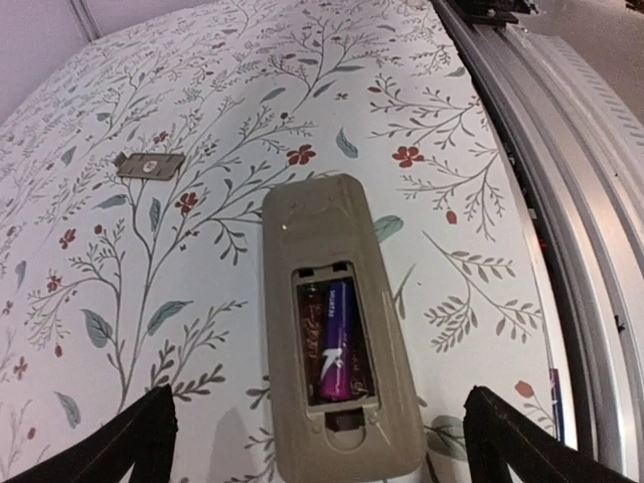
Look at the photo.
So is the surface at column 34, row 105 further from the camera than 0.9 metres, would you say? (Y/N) N.
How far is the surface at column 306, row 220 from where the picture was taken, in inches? Roughly 5.6 inches.
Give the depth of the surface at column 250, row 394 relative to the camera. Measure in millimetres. It's roughly 123 millimetres from the lens.
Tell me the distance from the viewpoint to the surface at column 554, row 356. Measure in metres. Close to 0.123 metres.
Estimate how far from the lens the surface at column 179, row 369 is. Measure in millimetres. Maybe 132 millimetres.
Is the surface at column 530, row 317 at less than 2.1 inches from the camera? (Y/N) N.
